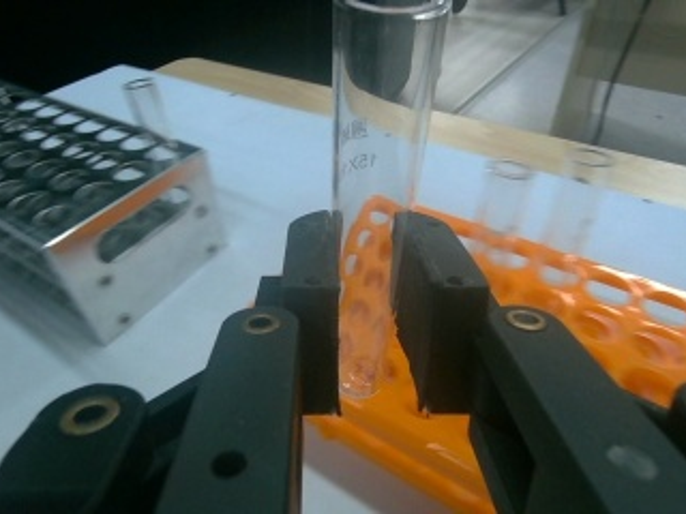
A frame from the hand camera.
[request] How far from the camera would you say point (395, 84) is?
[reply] 56 millimeters
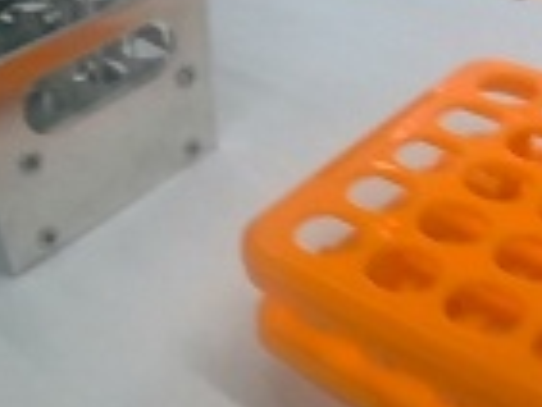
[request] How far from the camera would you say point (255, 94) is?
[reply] 370 millimeters
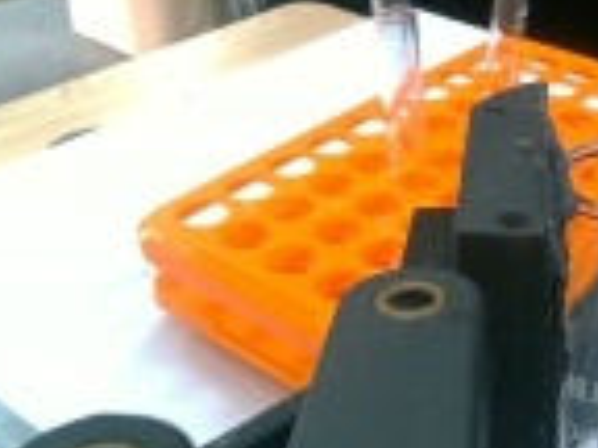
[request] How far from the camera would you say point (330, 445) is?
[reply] 59 millimeters
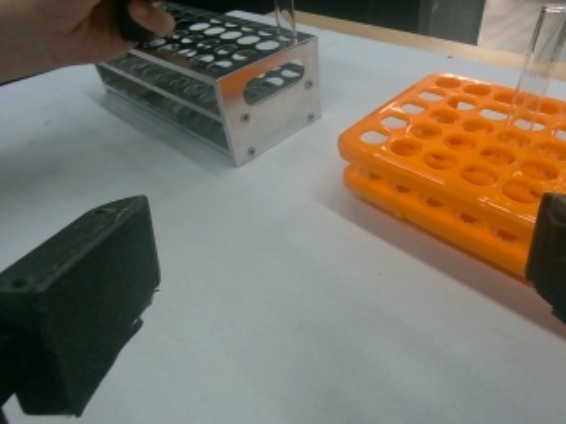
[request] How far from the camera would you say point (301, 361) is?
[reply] 183 millimeters
